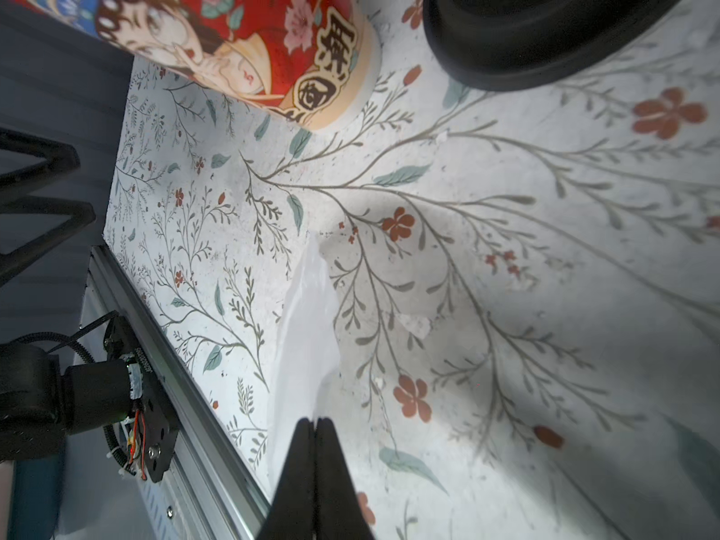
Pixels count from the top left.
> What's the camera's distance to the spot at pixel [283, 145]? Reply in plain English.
The estimated depth of the spot at pixel [283, 145] from the camera is 20.3cm.
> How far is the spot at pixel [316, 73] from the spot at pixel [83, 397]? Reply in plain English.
Between the spot at pixel [316, 73] and the spot at pixel [83, 397], the distance is 33.9cm.
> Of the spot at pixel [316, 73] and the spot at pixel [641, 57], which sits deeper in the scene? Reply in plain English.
Comparing how far the spot at pixel [316, 73] and the spot at pixel [641, 57] are from the camera, the farther is the spot at pixel [316, 73].
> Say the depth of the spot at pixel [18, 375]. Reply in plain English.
Measured from the camera, the spot at pixel [18, 375] is 22.2cm away.
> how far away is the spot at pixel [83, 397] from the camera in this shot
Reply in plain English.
The distance between the camera and the spot at pixel [83, 397] comes out to 25.8cm.
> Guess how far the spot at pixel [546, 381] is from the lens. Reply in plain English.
The camera is separated from the spot at pixel [546, 381] by 11.7cm.
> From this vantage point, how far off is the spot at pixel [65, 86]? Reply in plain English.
The spot at pixel [65, 86] sits 37.4cm from the camera.
